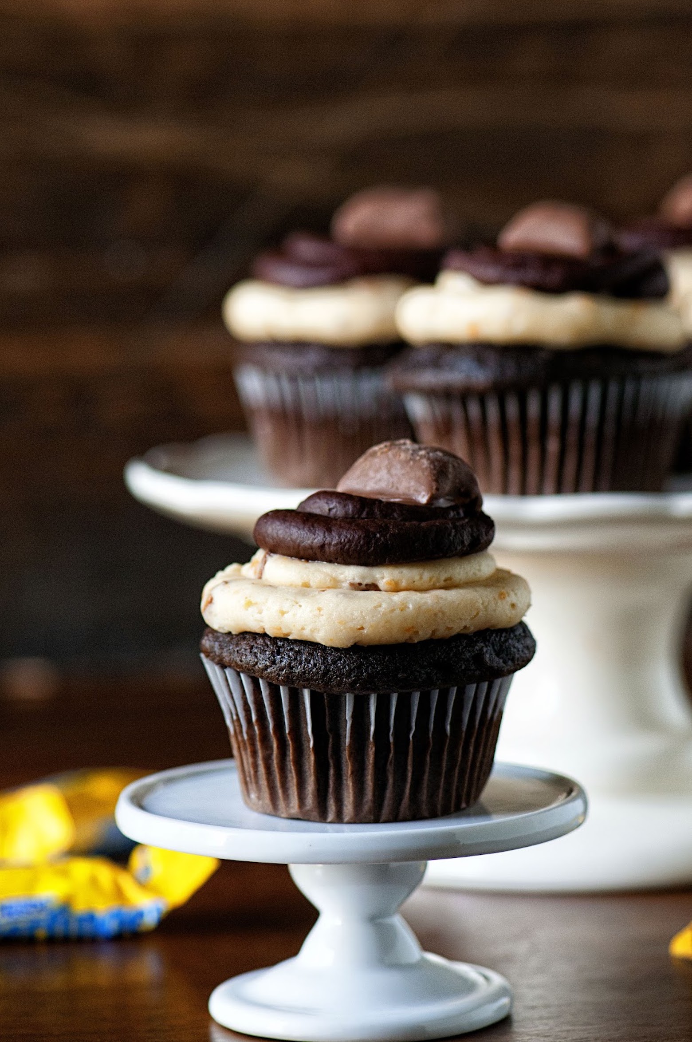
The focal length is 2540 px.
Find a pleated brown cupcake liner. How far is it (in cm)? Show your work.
Pixel: (359, 747)
Endpoints: (231, 743), (494, 753)
Span in the image = √((494 − 231)² + (753 − 743)²) = 263 px
True span ≈ 5.6 cm
Depth = focal length × true span ÷ span in the image = 2540 × 5.6 ÷ 263 = 54.1 cm
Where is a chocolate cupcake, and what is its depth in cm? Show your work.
Pixel: (367, 646)
Endpoints: (320, 818), (423, 446)
Span in the image = √((423 − 320)² + (818 − 446)²) = 386 px
True span ≈ 8.2 cm
Depth = focal length × true span ÷ span in the image = 2540 × 8.2 ÷ 386 = 54.0 cm
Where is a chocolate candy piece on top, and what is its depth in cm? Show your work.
Pixel: (410, 475)
Endpoints: (347, 470), (477, 483)
Span in the image = √((477 − 347)² + (483 − 470)²) = 131 px
True span ≈ 2.8 cm
Depth = focal length × true span ÷ span in the image = 2540 × 2.8 ÷ 131 = 54.3 cm
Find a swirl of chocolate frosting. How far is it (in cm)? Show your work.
Pixel: (387, 513)
Endpoints: (253, 534), (478, 496)
Span in the image = √((478 − 253)² + (534 − 496)²) = 228 px
True span ≈ 4.8 cm
Depth = focal length × true span ÷ span in the image = 2540 × 4.8 ÷ 228 = 53.5 cm
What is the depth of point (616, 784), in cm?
67.9
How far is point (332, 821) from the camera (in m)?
0.546
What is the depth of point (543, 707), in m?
0.691
